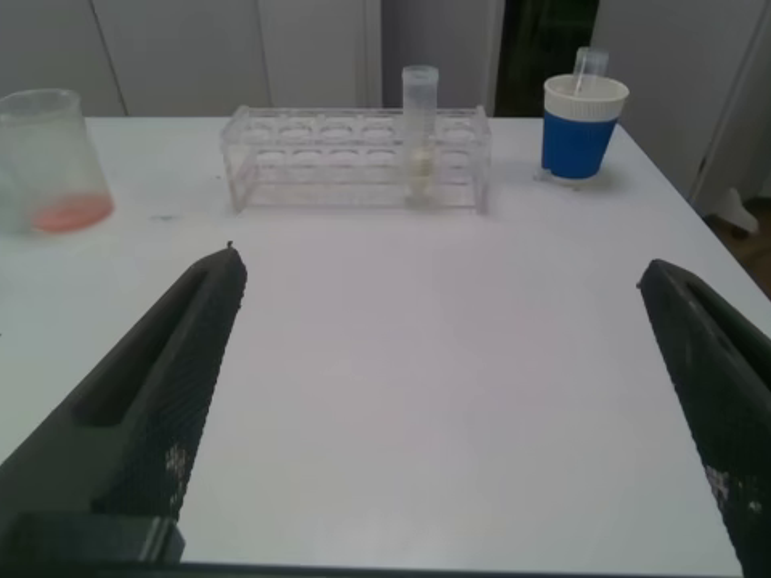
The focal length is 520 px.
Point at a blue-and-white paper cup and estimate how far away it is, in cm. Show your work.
Pixel: (580, 121)
Edge pixels: (582, 178), (587, 83)
Size in pixels = sqrt((587 - 582)**2 + (178 - 83)**2) = 95 px
Actual size ~ 9.0 cm
Distance = focal length * actual size / size in pixels = 520 * 9.0 / 95 = 49.3 cm
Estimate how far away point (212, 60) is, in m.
1.315
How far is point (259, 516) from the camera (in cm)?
25.8
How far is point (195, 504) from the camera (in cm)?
26.3
